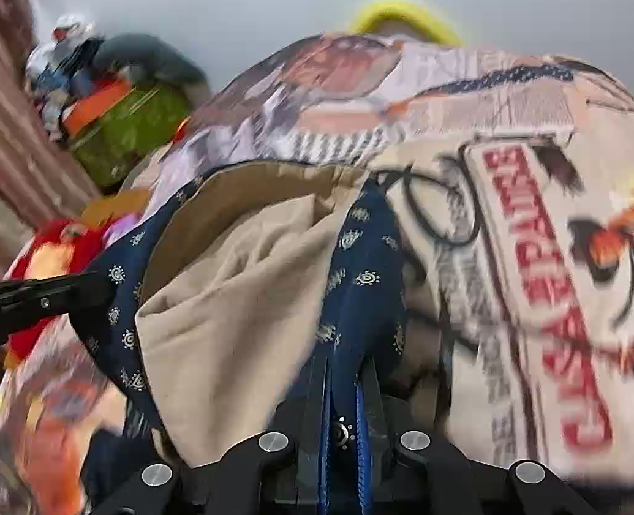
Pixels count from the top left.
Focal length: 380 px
Tell me if the spot at pixel (x=237, y=13) is nearer to the camera than 75 centimeters.
A: No
B: Yes
A
What's the distance from my viewpoint to the spot at pixel (x=306, y=338)?
A: 15.7 centimeters
B: 33.8 centimeters
A
please estimate depth for the spot at pixel (x=312, y=100)
A: 102.9 centimeters
B: 22.6 centimeters
C: 48.2 centimeters
D: 10.6 centimeters
C
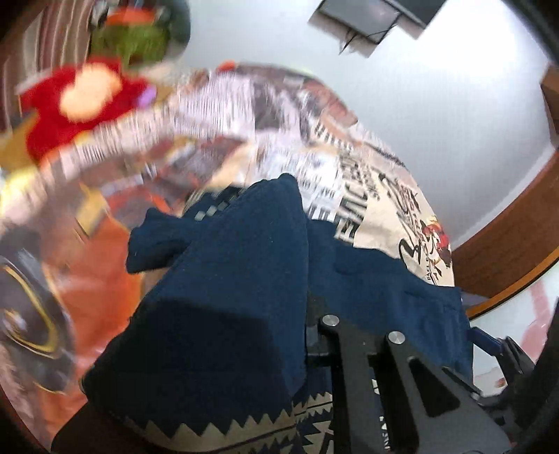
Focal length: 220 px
Tell me if the spot at pixel (x=157, y=203) is nearer to the camera than 9.8 centimeters.
A: No
B: Yes
A
What's the distance from my viewpoint to the spot at pixel (x=128, y=137)?
A: 15.5 centimeters
B: 35.9 centimeters
C: 23.6 centimeters
C
please estimate depth for the spot at pixel (x=127, y=172)
A: 38.5 centimeters
B: 21.0 centimeters
B
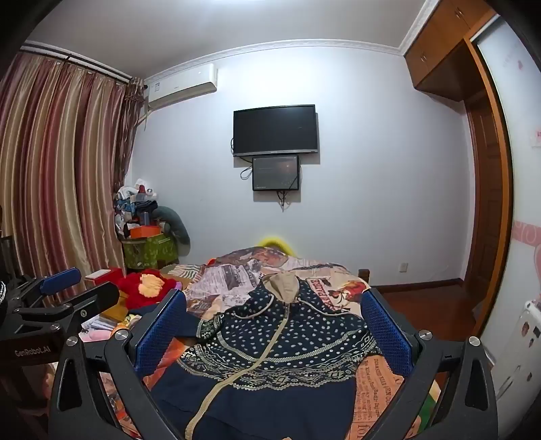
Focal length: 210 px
Tell me if the spot at pixel (x=348, y=86) is nearer to the camera than 100 centimeters.
A: No
B: Yes
A
What's the distance from my viewpoint to the spot at pixel (x=383, y=375)?
A: 29.4 centimeters
B: 18.0 centimeters
A
please estimate depth for the spot at pixel (x=117, y=112)
A: 153.9 centimeters
B: 71.7 centimeters
A
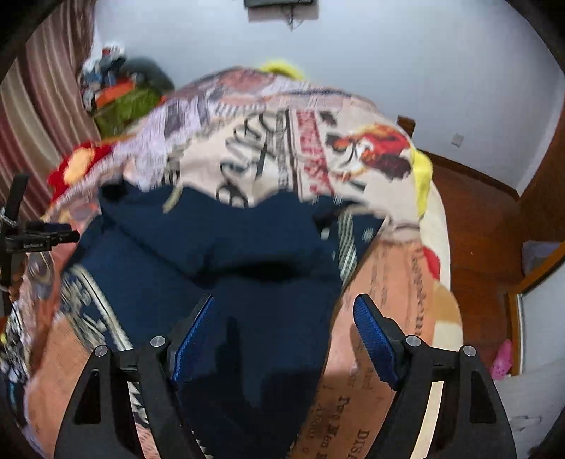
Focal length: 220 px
Tell me if the spot at pixel (x=337, y=255) is nearer to the camera than 40 centimeters.
A: Yes
B: No
A
What's the distance from my viewpoint to the spot at pixel (x=400, y=157)?
A: 20.5 centimeters
B: 31.2 centimeters
B
please estimate depth for the spot at pixel (x=412, y=263)
A: 19.6 centimeters
B: 83.7 centimeters
C: 40.5 centimeters
D: 9.5 centimeters
A
